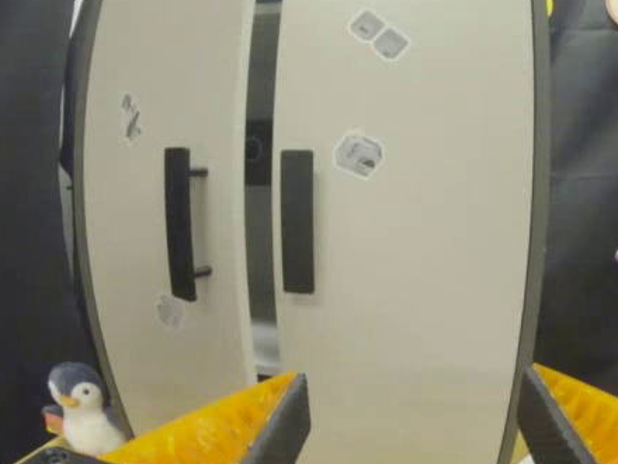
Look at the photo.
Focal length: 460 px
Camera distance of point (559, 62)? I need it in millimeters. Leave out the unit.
803

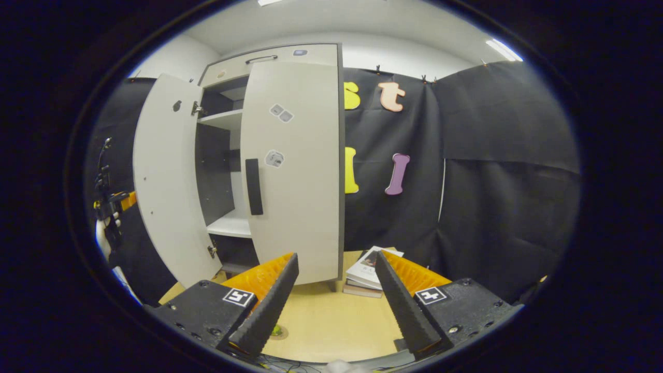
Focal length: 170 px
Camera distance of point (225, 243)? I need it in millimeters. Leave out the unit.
580

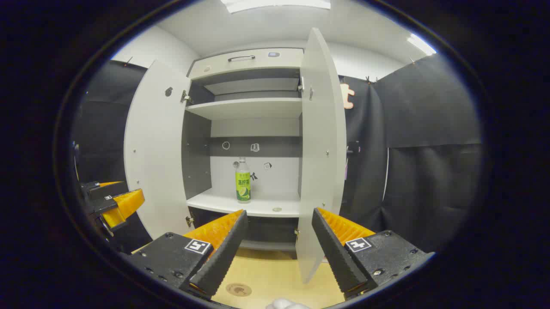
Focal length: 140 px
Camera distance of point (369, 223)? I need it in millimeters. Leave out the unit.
876

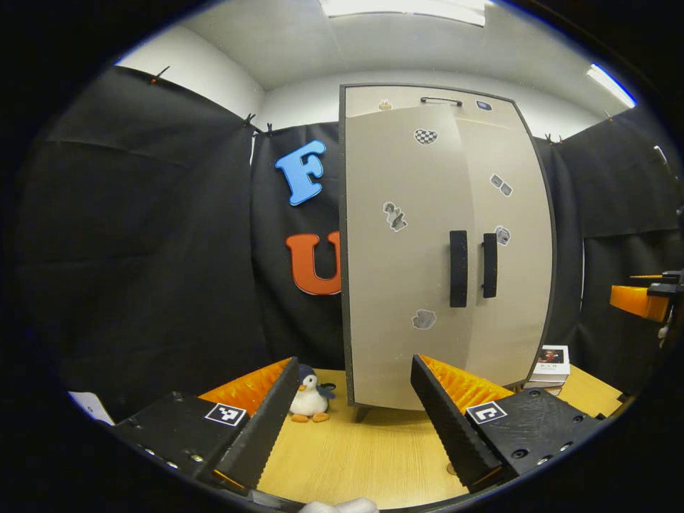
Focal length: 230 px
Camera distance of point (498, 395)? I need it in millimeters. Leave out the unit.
70

